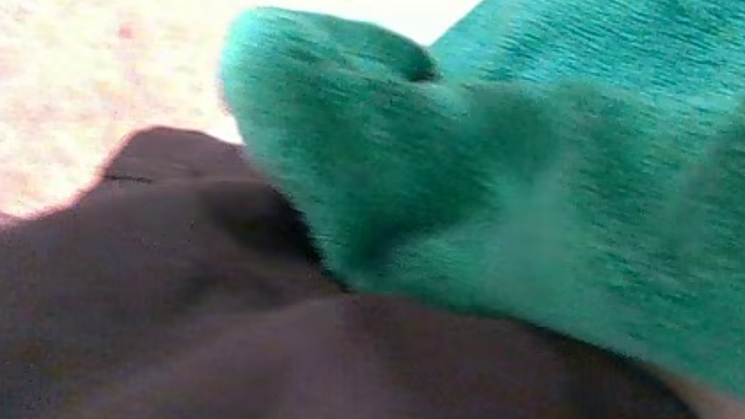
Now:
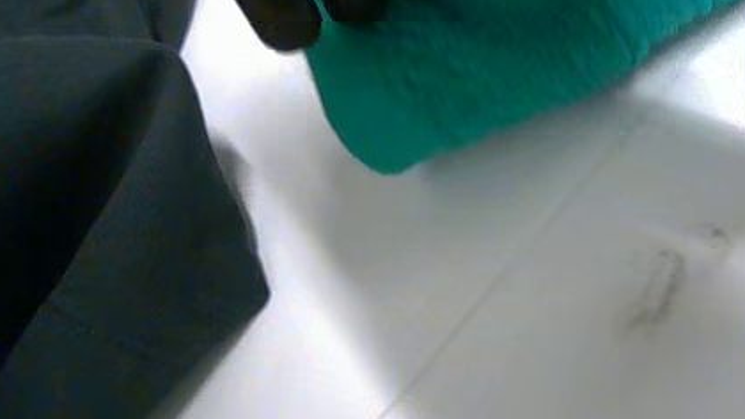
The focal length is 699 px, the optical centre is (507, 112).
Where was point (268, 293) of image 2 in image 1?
out of view
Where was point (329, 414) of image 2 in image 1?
out of view
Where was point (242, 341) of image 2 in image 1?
out of view
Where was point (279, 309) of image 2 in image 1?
out of view
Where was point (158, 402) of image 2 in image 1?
out of view
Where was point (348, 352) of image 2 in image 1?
out of view
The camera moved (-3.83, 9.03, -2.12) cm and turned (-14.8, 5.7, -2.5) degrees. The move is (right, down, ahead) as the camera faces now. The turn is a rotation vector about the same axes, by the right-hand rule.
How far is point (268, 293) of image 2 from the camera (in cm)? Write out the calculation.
Match in image 1: out of view, so can't triangulate
Estimated depth: about 17.5 cm
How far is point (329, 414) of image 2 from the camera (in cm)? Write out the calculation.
Match in image 1: out of view, so can't triangulate
Estimated depth: about 15.0 cm
